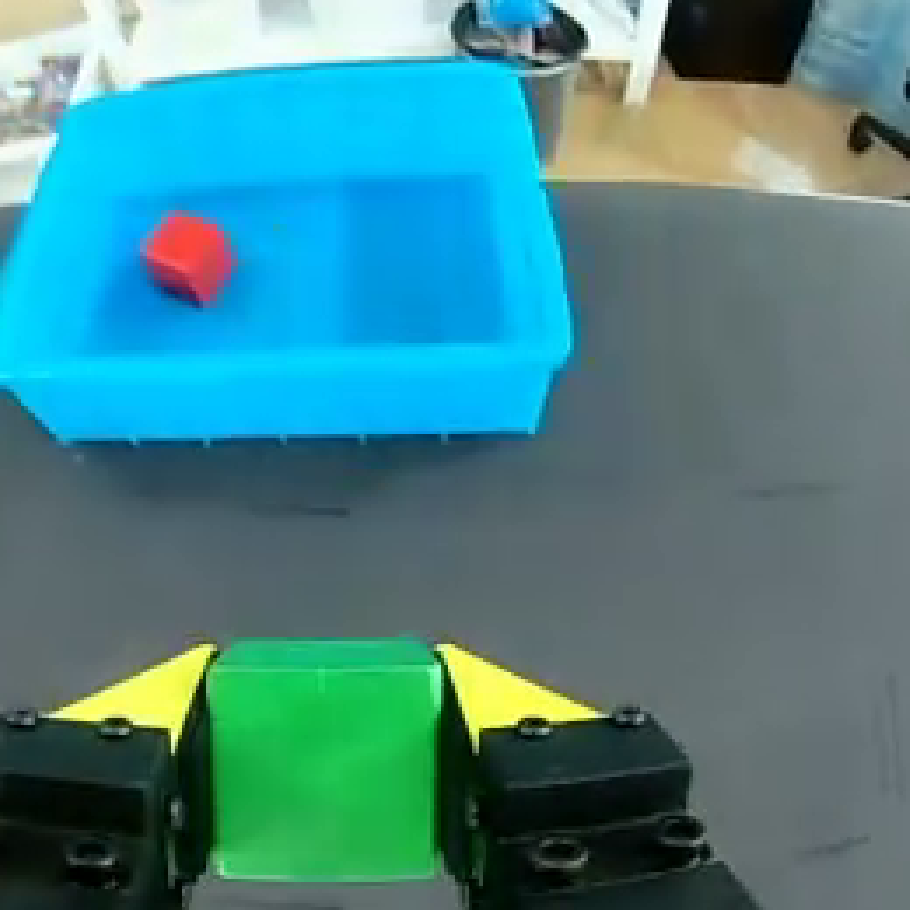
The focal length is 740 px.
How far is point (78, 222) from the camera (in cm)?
34.7
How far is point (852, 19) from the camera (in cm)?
125.9
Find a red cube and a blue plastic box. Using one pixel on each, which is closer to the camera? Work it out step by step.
Red cube: pixel (183, 257), depth ≈ 33.0 cm
Blue plastic box: pixel (264, 390), depth ≈ 27.4 cm
Comparison: 27.4 < 33.0
Closer: blue plastic box
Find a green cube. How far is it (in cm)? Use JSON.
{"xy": [323, 768], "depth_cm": 10.2}
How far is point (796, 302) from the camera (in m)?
0.331
